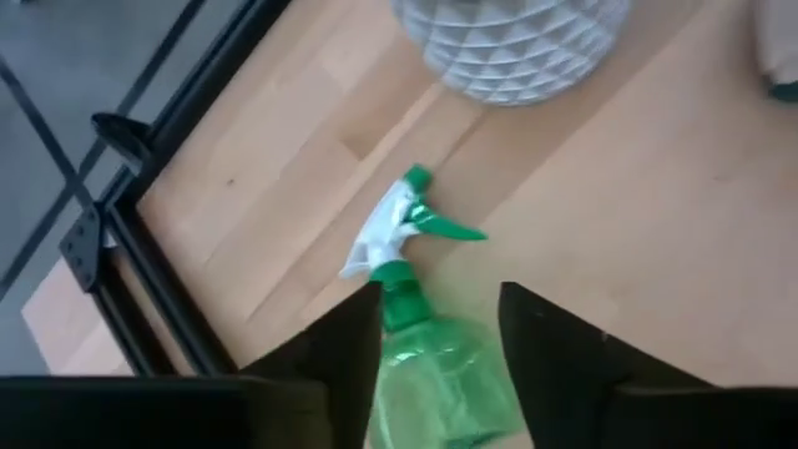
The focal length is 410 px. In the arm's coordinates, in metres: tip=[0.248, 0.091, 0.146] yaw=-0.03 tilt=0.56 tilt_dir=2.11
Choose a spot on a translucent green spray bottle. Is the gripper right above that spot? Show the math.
Translucent green spray bottle: at (444, 394)
Where the gripper would land: (497, 284)
Offset right in the image: about -0.032 m
Offset up in the image: about -0.067 m
Image right, in the arm's axes = (cos(yaw), sin(yaw)) = (cos(-0.03), sin(-0.03)) = (1.000, -0.030)
Image up, in the arm's axes = (-sin(yaw), cos(yaw)) = (0.030, 1.000)
Move = offset right * image right + offset up * image up = -0.032 * (1.000, -0.030) + (-0.067) * (0.030, 1.000) = (-0.034, -0.066) m
New position = tip + move = (0.248, 0.091) + (-0.034, -0.066) = (0.214, 0.025) m
Distance to move = sqrt((-0.034)^2 + (-0.066)^2) = 0.074 m
Lined up (within 0.02 m)? 0.074 >= 0.02, so no
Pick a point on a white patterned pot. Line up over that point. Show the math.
White patterned pot: at (511, 49)
Where the gripper would land: (497, 284)
Offset right in the image: about 0.018 m
Offset up in the image: about 0.107 m
Image right, in the arm's axes = (cos(yaw), sin(yaw)) = (cos(-0.03), sin(-0.03)) = (1.000, -0.030)
Image up, in the arm's axes = (-sin(yaw), cos(yaw)) = (0.030, 1.000)
Move = offset right * image right + offset up * image up = 0.018 * (1.000, -0.030) + 0.107 * (0.030, 1.000) = (0.021, 0.106) m
New position = tip + move = (0.248, 0.091) + (0.021, 0.106) = (0.269, 0.197) m
Distance to move = sqrt(0.021^2 + 0.106^2) = 0.108 m
Already lined up (within 0.02 m)? 0.108 >= 0.02, so no
